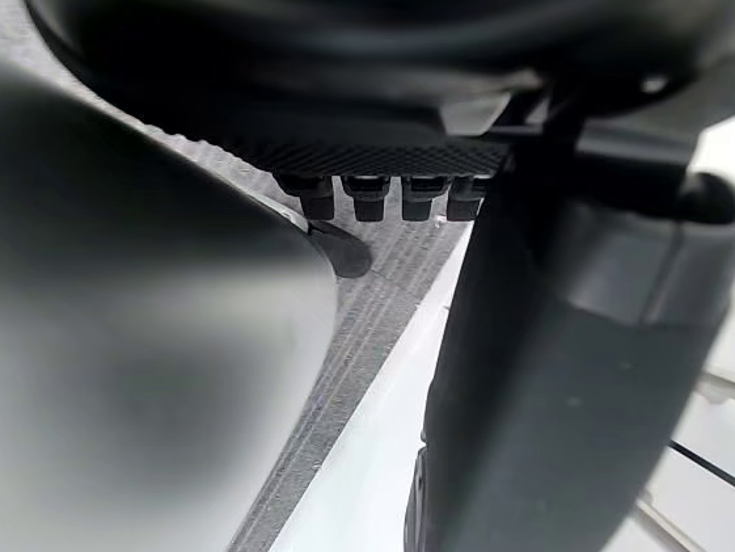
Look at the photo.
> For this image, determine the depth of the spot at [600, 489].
2.2 inches.
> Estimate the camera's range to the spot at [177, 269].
Its depth is about 3.8 inches.
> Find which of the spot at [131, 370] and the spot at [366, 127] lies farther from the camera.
My answer is the spot at [131, 370].
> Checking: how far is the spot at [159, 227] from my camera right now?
About 3.7 inches from the camera.
